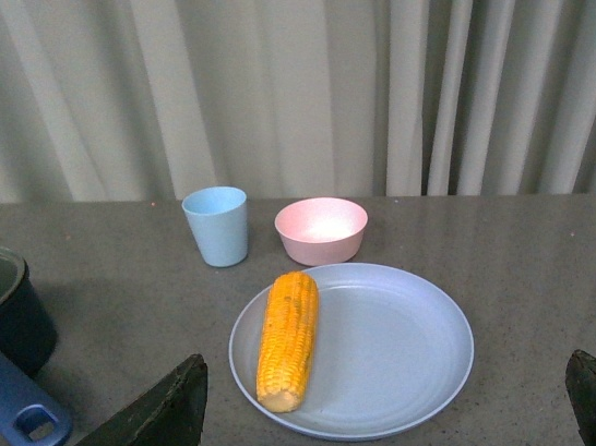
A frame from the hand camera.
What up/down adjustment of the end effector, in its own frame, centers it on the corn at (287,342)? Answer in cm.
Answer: 17.1 cm down
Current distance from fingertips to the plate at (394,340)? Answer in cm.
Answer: 33.5 cm
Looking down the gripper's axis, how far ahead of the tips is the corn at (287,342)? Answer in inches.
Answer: 8.3 in
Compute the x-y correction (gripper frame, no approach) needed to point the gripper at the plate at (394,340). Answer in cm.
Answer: 3.6 cm to the right, 20.9 cm down
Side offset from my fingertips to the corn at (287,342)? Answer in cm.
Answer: 6.1 cm to the left
